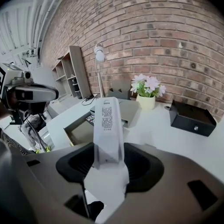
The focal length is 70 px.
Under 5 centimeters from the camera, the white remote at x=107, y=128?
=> no
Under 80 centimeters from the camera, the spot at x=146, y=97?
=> yes
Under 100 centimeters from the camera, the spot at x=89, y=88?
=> yes
